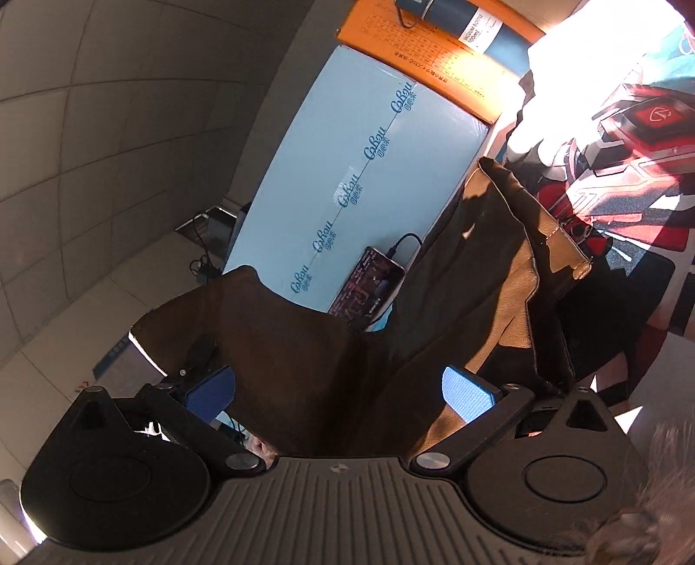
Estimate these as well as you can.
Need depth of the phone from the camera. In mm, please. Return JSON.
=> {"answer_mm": 526}
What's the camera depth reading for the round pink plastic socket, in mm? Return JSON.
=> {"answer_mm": null}
